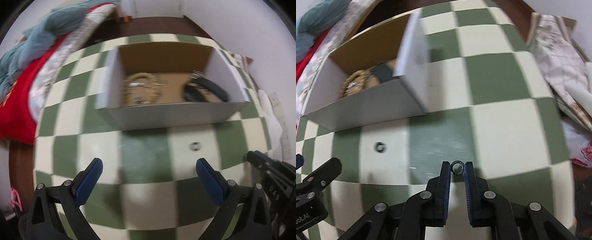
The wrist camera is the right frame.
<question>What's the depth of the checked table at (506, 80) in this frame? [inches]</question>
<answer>6.7 inches</answer>
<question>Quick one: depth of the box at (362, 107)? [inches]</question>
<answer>5.7 inches</answer>
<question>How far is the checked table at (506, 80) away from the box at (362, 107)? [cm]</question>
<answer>17.3 centimeters</answer>
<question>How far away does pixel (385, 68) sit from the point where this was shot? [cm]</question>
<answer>14.9 centimeters</answer>
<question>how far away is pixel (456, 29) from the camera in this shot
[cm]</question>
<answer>23.0 centimeters</answer>
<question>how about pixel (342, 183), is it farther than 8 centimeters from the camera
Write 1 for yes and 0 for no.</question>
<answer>1</answer>
